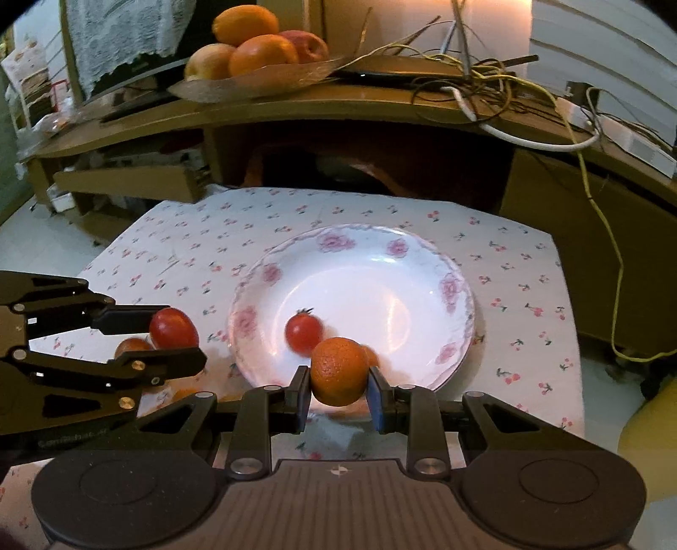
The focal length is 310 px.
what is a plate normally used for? serving food
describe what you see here A black gripper holds an orange over a floral-rimmed plate with a tomato on it, with a second gripper at the left and a fruit bowl and cables on a wooden desk behind.
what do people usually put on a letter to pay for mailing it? a postage stamp
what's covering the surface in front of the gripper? white cloth with small red print
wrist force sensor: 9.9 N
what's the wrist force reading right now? 9.9 N
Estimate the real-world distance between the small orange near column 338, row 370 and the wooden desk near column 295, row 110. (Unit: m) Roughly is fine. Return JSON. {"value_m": 0.31}
